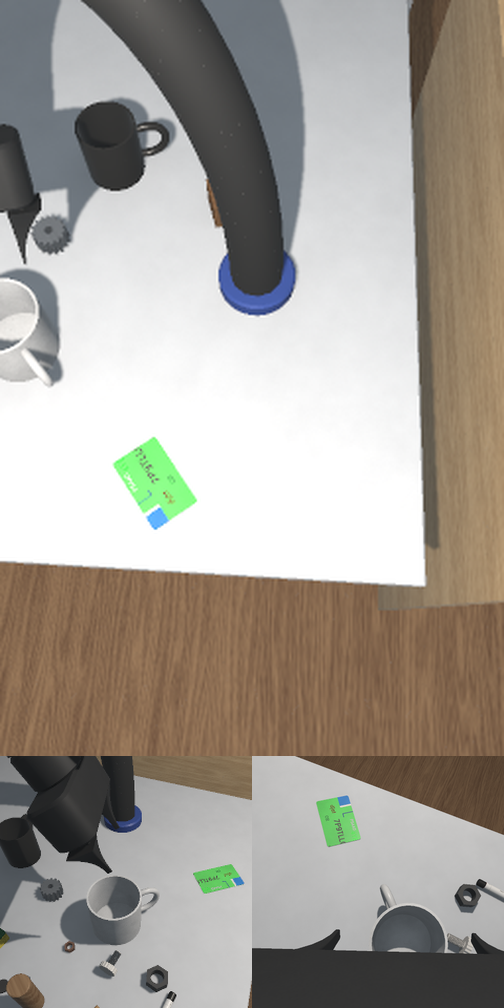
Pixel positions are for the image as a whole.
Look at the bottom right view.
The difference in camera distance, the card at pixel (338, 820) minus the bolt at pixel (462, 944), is 80 mm.
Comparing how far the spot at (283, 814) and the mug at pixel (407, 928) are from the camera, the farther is the spot at (283, 814).
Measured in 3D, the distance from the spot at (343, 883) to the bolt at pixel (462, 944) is 197 mm.
